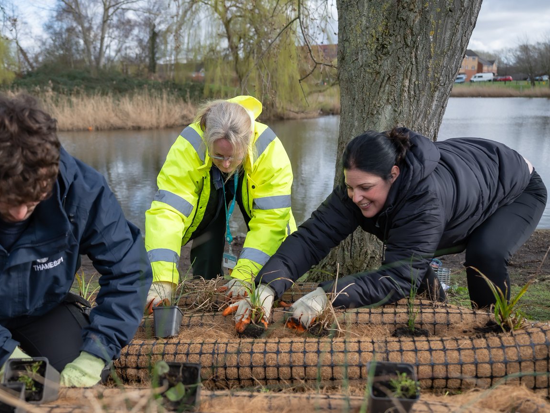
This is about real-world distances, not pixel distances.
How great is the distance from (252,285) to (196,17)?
1291cm

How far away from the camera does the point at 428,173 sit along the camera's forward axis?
257cm

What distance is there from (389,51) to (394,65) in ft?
0.33

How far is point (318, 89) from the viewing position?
13.9 metres

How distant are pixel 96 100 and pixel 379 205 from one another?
16.8 meters

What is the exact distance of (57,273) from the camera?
212cm

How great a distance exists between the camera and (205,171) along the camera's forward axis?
3303 mm

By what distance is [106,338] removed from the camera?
6.83ft

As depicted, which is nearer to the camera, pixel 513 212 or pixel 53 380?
pixel 53 380

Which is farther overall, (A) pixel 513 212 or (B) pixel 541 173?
(B) pixel 541 173

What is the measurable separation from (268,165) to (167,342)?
1.25 meters

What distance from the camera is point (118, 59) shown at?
107 feet

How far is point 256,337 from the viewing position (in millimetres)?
2603

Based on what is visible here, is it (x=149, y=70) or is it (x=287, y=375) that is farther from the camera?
(x=149, y=70)

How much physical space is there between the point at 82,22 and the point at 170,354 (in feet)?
97.7

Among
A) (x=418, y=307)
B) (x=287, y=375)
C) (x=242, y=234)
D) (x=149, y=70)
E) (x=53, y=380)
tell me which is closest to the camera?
(x=53, y=380)

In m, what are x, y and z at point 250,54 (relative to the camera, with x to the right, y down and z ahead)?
(-0.31, -1.93, 6.36)

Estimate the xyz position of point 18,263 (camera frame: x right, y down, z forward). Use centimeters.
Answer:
(-100, 22, 196)

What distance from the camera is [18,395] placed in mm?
1624

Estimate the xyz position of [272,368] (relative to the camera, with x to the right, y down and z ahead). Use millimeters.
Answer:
(-10, 762, 2358)

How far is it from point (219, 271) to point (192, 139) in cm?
130

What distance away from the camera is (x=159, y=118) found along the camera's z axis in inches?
667

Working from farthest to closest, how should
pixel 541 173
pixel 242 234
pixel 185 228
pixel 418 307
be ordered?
pixel 541 173 > pixel 242 234 > pixel 185 228 > pixel 418 307
